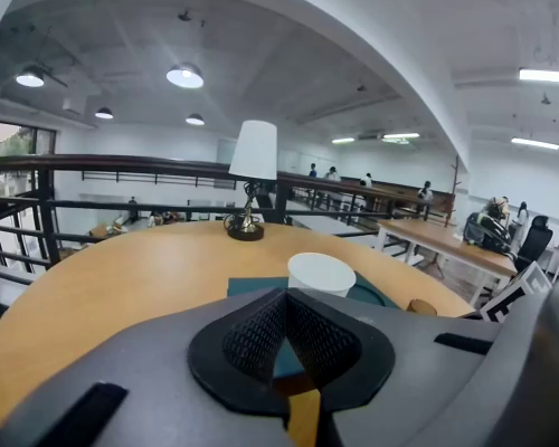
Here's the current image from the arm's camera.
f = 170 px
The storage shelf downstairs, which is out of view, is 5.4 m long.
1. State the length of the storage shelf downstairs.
The storage shelf downstairs is 5.4 m long.
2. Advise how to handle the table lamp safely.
Hold it by its metal base or stem rather than the shade, and keep it upright.
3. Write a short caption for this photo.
Gripper over a wooden table
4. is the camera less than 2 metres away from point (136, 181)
No
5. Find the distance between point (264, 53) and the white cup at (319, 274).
About 4.10 metres
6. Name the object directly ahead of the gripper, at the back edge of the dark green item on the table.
A white cup
